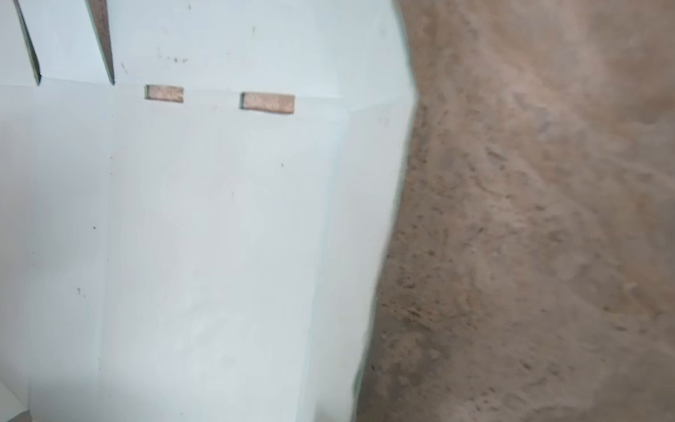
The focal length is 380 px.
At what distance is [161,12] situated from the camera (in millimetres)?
129

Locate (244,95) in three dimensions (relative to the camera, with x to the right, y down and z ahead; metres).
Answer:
(-0.028, -0.032, 0.115)

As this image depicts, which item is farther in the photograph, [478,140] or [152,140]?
[152,140]

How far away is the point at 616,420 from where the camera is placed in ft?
0.26

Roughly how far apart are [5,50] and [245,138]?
0.15m

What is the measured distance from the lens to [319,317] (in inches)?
4.24

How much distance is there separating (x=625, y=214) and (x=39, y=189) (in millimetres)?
211

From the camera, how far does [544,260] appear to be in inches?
3.38

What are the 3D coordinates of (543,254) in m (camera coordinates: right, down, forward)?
(0.044, 0.009, 0.086)

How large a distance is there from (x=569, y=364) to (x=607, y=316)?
12 mm

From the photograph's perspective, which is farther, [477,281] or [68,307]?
[68,307]

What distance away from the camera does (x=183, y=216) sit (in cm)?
12.7

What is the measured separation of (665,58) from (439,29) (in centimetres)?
4.3

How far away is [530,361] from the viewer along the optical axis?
0.09 m

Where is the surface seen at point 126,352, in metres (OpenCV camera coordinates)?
(-0.083, 0.052, 0.143)

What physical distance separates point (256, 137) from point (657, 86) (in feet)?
0.30

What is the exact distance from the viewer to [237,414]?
12.0cm

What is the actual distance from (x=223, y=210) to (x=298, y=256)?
0.097ft

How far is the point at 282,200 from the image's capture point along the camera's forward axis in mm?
111

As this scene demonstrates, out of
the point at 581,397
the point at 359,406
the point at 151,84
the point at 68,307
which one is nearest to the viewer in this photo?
the point at 581,397

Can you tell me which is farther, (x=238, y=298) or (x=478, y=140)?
(x=238, y=298)

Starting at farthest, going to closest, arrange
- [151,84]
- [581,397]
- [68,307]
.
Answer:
[68,307], [151,84], [581,397]

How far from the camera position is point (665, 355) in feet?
0.25
